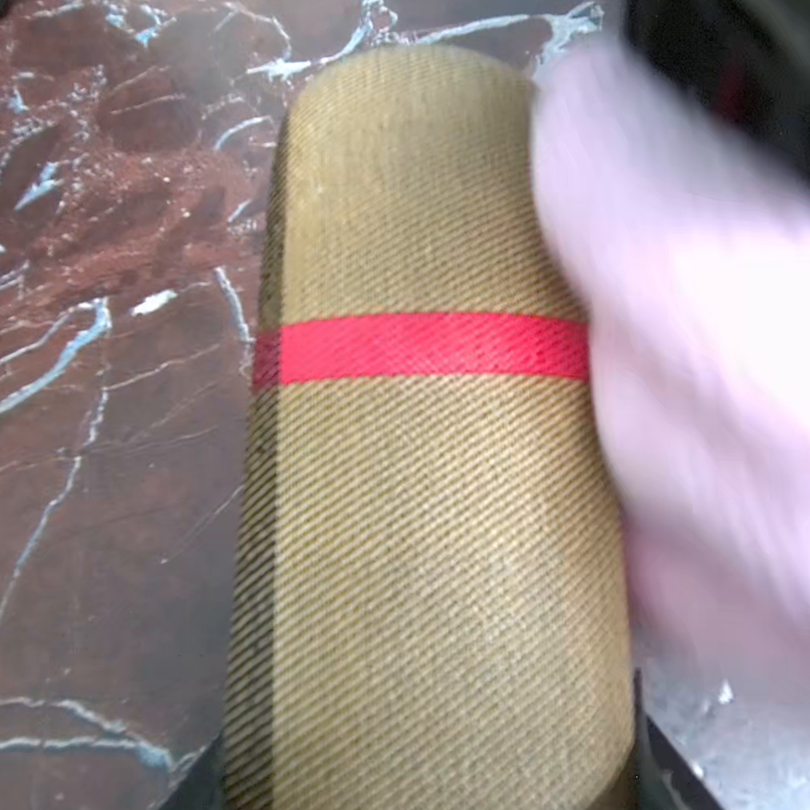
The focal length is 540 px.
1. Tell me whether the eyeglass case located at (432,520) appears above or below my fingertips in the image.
above
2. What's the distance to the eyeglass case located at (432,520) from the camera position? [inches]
2.9 inches
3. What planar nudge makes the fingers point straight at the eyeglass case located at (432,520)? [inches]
left 0.0 inches, then up 1.7 inches
